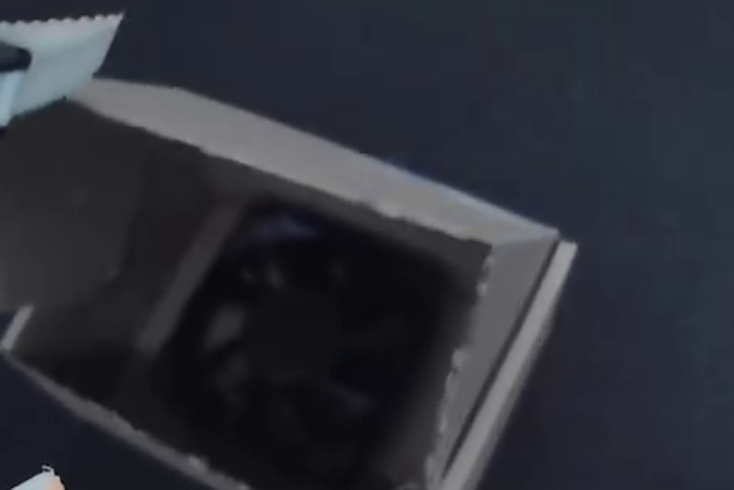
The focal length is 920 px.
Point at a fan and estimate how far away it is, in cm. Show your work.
Position in the image: (303, 332)
Endpoints: (245, 454), (356, 232)
Apparent size = √((356 − 245)² + (454 − 232)²) = 248 px
True size ≈ 10.9 cm
Distance = focal length × true size / apparent size = 920 × 10.9 / 248 = 40.4 cm
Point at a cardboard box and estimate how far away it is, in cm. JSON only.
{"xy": [117, 197], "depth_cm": 34.5}
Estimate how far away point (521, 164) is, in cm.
43.4
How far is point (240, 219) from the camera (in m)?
0.411
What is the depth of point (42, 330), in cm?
33.5
